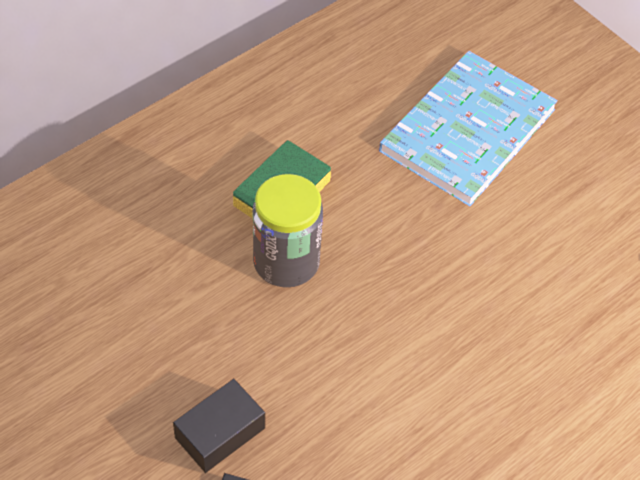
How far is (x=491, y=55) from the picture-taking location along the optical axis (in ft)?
5.355

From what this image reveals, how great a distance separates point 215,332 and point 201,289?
0.059 meters

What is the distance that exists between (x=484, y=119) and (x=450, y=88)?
0.208 ft

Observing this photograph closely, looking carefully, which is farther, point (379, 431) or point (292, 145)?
point (292, 145)

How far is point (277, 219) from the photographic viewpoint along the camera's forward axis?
4.328ft

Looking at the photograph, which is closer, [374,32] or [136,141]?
[136,141]

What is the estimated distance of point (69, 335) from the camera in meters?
1.369

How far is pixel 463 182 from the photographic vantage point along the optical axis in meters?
1.488

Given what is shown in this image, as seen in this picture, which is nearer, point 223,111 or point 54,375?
point 54,375

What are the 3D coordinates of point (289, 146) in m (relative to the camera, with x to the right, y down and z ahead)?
(-0.037, -0.112, 1.498)

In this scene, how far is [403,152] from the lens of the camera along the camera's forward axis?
4.958ft

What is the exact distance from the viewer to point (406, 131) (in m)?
1.530

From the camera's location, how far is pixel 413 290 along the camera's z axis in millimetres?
1419

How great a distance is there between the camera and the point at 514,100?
1566 millimetres

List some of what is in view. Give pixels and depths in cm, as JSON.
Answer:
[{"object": "jar", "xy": [287, 230], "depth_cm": 132.2}]

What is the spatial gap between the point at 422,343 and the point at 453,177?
0.736ft

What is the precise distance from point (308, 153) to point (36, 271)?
34.6 cm

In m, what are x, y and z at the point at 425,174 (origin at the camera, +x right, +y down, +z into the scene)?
(0.127, -0.079, 1.508)
